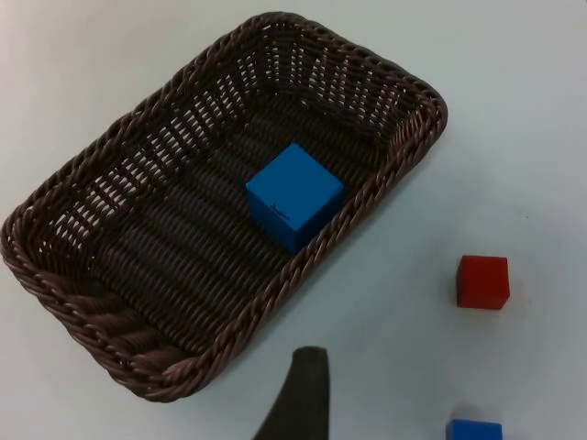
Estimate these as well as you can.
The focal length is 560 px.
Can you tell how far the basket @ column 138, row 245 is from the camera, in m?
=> 0.430
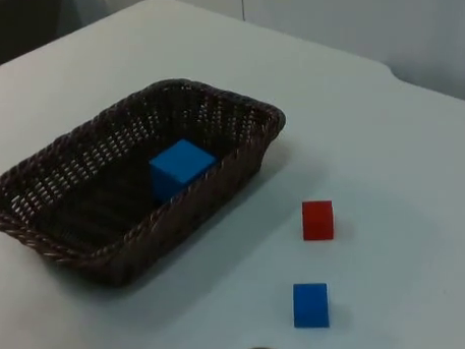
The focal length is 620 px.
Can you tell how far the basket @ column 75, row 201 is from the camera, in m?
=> 0.666
